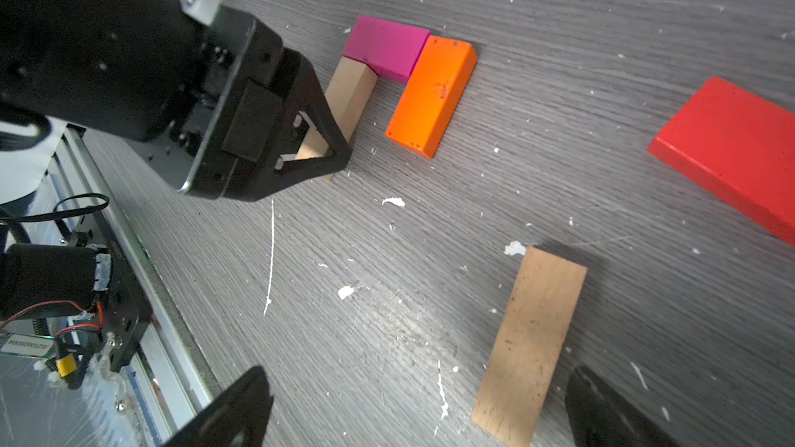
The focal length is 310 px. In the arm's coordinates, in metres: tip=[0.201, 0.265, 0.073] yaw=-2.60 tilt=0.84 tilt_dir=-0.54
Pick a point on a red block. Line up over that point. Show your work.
Red block: pixel (770, 166)
Where the gripper would land: (484, 348)
Offset right in the image ≈ 0.107 m
Offset up in the image ≈ 0.063 m
Image right, in the arm's axes = (cos(yaw), sin(yaw)) = (cos(-2.60), sin(-2.60)) = (-0.857, -0.516)
Image up, in the arm's axes = (-sin(yaw), cos(yaw)) = (0.516, -0.857)
Move = offset right × image right + offset up × image up = 0.107 × (-0.857, -0.516) + 0.063 × (0.516, -0.857) = (-0.059, -0.109) m
New position = tip + move = (0.201, 0.265) + (-0.059, -0.109) = (0.142, 0.156) m
Length of the move = √((-0.059)² + (-0.109)²) = 0.124 m
Lined up before moving (within 0.02 m)? 0.124 ≥ 0.02, so no
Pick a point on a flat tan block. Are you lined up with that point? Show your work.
Flat tan block: pixel (527, 352)
Where the gripper would land: (484, 348)
Offset right in the image ≈ 0.023 m
Offset up in the image ≈ 0.001 m
Image right, in the arm's axes = (cos(yaw), sin(yaw)) = (cos(-2.60), sin(-2.60)) = (-0.857, -0.516)
Image up, in the arm's axes = (-sin(yaw), cos(yaw)) = (0.516, -0.857)
Move = offset right × image right + offset up × image up = 0.023 × (-0.857, -0.516) + 0.001 × (0.516, -0.857) = (-0.019, -0.013) m
New position = tip + move = (0.201, 0.265) + (-0.019, -0.013) = (0.182, 0.252) m
Length of the move = √((-0.019)² + (-0.013)²) = 0.023 m
Lined up (within 0.02 m)? 0.023 ≥ 0.02, so no
